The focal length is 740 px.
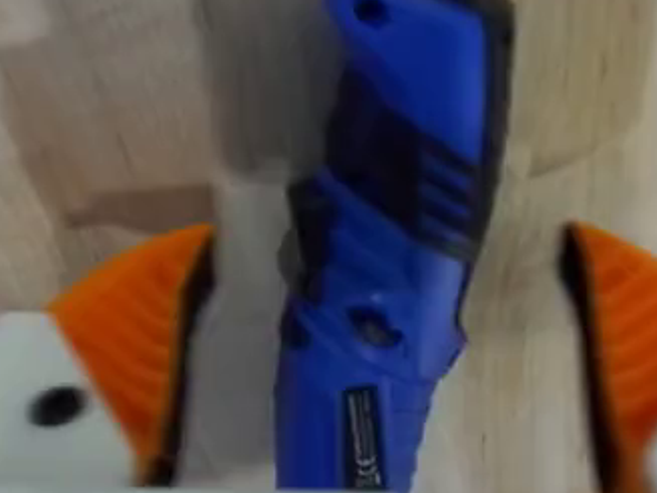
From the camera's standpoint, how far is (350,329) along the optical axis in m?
0.173

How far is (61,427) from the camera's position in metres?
0.147

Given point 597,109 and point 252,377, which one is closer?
point 597,109

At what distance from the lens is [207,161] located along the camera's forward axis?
20.6 centimetres

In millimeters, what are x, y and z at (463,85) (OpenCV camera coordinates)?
(33, -39, 177)

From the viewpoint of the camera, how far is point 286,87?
196 mm

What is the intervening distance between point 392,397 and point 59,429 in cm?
8.4

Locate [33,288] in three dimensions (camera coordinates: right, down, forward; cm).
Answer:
(-8.6, 1.2, 22.1)

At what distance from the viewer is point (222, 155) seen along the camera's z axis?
0.205 metres

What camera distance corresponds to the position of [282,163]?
20.9cm

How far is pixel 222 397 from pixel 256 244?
0.213 ft

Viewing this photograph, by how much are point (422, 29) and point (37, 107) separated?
9.9 centimetres

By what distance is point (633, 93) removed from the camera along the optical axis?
0.213 metres

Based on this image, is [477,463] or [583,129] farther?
[477,463]

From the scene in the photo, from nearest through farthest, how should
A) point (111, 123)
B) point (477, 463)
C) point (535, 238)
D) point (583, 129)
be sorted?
point (111, 123) < point (583, 129) < point (535, 238) < point (477, 463)

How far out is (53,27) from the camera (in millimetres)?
179

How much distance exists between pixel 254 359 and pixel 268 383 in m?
0.013

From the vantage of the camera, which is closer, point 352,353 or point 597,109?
point 352,353

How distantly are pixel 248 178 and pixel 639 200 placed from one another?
12.8cm

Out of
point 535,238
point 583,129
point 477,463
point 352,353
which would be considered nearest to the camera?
point 352,353

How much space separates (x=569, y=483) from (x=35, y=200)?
25.0 centimetres

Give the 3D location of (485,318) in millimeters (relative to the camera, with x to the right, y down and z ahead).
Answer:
(55, 25, 256)

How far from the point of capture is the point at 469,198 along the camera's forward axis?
0.173 metres
